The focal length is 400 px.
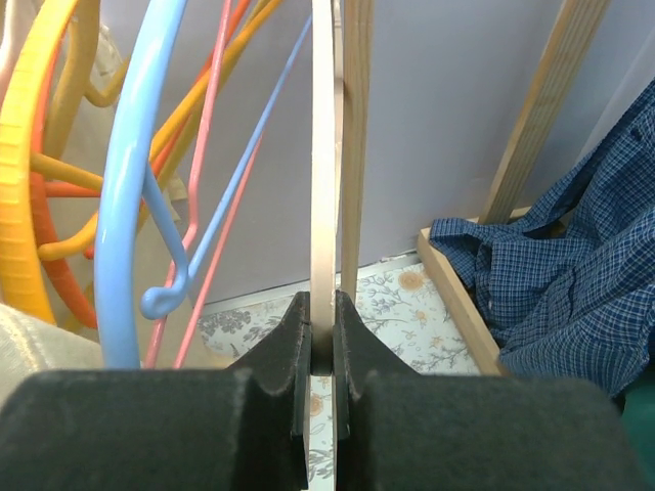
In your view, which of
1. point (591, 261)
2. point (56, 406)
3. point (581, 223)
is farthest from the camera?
point (581, 223)

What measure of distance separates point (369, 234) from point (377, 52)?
288 mm

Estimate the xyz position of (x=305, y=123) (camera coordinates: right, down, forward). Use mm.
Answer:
(-26, -150, 474)

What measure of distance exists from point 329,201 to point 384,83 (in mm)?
400

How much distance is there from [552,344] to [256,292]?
450 millimetres

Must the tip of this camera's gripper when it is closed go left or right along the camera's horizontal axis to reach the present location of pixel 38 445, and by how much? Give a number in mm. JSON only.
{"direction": "left", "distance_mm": 21}

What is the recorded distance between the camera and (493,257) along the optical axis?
55.5 cm

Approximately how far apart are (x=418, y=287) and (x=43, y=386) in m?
0.644

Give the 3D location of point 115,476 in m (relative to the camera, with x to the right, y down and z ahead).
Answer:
(-0.016, 0.017, 0.029)

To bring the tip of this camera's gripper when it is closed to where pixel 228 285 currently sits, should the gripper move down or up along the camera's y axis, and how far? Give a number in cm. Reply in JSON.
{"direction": "down", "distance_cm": 3.8}

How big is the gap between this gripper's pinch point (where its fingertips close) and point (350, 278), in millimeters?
295

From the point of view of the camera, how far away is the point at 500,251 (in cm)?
55.5

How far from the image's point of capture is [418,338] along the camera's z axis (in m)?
0.593

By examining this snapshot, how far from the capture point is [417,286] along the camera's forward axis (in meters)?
0.652

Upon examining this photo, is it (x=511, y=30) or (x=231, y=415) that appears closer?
(x=231, y=415)

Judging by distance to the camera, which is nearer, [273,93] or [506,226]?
[273,93]

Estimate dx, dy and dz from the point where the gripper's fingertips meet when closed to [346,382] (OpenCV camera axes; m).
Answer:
(0.005, 0.004, -0.080)

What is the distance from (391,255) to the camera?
2.314ft

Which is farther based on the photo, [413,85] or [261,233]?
[261,233]

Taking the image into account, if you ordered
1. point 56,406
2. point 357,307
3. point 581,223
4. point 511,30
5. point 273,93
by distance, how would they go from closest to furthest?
1. point 56,406
2. point 273,93
3. point 511,30
4. point 581,223
5. point 357,307

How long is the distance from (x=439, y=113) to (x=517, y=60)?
0.358 feet

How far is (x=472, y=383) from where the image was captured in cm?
3.4

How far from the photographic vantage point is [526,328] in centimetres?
45.7

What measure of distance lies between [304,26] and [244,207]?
234 mm

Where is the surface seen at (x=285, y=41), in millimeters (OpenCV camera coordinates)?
(-43, -209, 401)

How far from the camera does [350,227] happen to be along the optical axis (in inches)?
15.12

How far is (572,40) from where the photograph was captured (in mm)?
429
